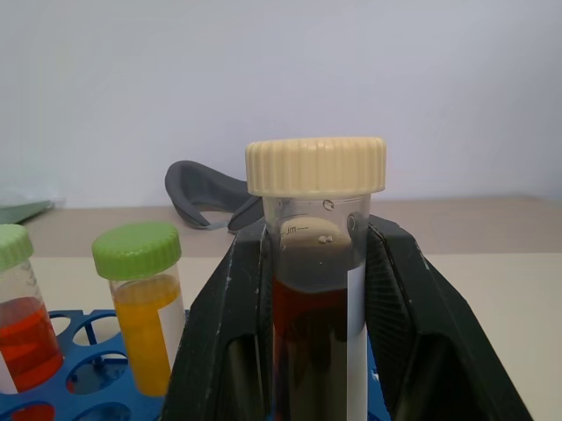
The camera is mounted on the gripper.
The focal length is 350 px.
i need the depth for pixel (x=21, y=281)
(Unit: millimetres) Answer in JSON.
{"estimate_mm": 157}

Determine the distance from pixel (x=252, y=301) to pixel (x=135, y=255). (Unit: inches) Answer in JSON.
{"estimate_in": 3.8}

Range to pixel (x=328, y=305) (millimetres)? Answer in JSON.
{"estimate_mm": 79}

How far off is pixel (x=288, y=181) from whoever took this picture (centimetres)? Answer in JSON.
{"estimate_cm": 7.4}

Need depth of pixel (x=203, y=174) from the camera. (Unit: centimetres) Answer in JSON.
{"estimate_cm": 54.7}

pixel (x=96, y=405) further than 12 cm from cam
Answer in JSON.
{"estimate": true}

